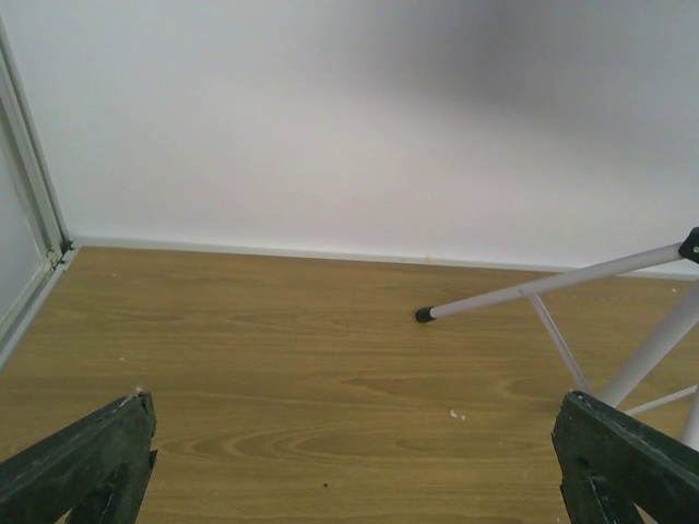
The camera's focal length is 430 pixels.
**Please tell me the depth of the spot at pixel column 69, row 487 as seen from the camera. Measure in centimeters.**
6.8cm.

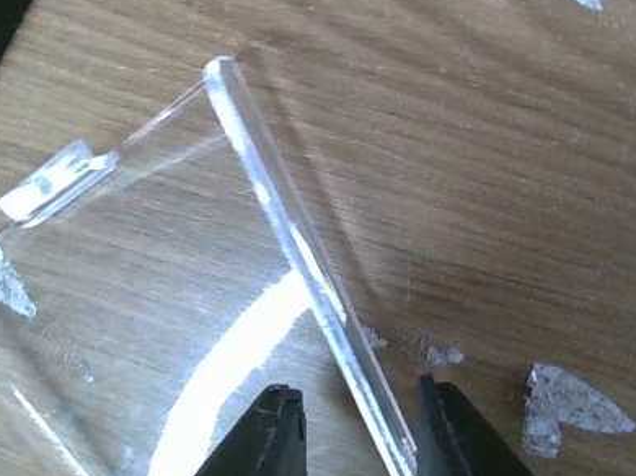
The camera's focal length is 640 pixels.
**Please tell me the depth of the spot at pixel column 390, row 126 as seen from the camera. Measure in centimeters.**
9.9cm.

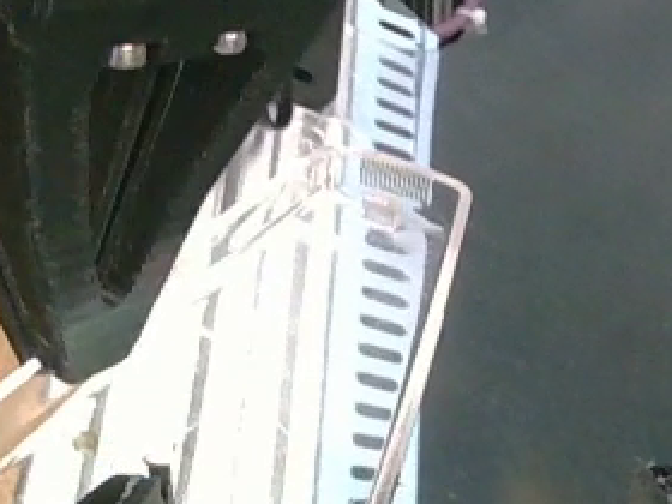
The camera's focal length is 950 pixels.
**Please tell me the depth of the spot at pixel column 330, row 102 as seen from the camera. Measure in centimeters.**
37.5cm.

